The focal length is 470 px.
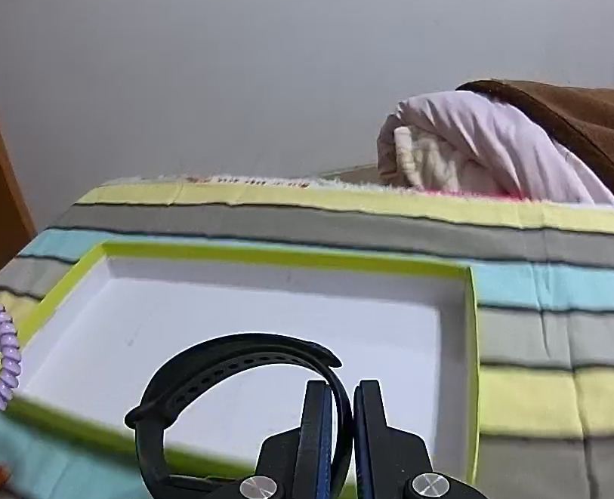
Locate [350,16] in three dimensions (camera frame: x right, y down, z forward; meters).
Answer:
(0.113, -0.665, 1.206)

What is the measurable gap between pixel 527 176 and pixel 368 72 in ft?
2.996

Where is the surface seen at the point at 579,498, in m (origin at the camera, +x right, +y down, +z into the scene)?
(0.130, 0.118, 0.171)

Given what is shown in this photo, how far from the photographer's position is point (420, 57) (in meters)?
1.308

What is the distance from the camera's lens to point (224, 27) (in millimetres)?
1160

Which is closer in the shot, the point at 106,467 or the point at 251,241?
the point at 106,467

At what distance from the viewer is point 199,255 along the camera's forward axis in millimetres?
332

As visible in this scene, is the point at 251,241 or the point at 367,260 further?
the point at 251,241

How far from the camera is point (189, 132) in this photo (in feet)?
4.268

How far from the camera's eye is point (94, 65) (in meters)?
1.135

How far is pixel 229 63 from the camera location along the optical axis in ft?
3.990

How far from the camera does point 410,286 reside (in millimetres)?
296

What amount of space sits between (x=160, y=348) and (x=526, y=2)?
5.022ft

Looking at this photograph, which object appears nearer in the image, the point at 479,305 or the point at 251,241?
the point at 479,305

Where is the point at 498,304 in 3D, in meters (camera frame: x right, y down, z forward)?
(0.129, 0.036, 0.295)

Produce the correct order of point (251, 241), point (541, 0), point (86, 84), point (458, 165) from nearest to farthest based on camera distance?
1. point (251, 241)
2. point (458, 165)
3. point (86, 84)
4. point (541, 0)

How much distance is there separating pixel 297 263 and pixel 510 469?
18.7 centimetres

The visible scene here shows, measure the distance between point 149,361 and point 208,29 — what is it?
1.117 m

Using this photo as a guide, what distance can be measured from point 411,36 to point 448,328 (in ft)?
4.019

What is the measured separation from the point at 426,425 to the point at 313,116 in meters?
1.232

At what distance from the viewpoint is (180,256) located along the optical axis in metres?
0.336

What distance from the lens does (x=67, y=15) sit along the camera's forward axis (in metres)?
1.037

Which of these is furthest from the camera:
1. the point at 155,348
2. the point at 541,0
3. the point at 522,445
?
the point at 541,0
